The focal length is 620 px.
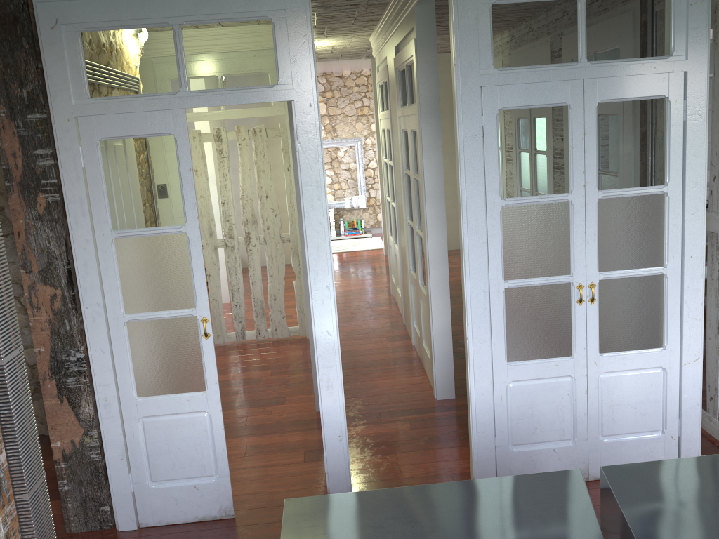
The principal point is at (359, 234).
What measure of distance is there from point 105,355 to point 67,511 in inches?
36.2

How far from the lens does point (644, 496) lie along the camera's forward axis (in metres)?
2.22

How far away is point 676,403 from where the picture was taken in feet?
11.2

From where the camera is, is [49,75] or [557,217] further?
[557,217]

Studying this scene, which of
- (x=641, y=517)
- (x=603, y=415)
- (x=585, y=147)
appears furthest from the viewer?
(x=603, y=415)

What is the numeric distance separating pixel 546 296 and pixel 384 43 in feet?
11.6

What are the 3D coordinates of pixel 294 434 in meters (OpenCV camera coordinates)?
(-0.44, 1.36, 4.23)

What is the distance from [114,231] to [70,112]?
598 mm

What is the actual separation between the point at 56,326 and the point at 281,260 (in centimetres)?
301

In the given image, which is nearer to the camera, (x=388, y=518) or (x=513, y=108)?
(x=388, y=518)

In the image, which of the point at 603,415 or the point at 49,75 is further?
the point at 603,415

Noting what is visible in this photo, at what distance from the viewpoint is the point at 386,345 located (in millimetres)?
5790

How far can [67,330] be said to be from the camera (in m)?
3.15

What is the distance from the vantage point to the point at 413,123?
15.2ft

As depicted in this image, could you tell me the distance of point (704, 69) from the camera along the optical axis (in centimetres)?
309

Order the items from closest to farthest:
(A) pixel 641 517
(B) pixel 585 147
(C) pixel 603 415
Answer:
(A) pixel 641 517, (B) pixel 585 147, (C) pixel 603 415

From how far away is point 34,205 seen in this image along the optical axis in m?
3.03

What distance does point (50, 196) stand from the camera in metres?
3.03

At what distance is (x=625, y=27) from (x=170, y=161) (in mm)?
2326

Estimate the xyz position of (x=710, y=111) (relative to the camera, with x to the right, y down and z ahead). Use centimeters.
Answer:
(348, -122, 616)

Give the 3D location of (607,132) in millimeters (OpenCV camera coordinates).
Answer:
(1254, -514, 3140)

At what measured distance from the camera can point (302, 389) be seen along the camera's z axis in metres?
4.97

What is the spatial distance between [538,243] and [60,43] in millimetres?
2521
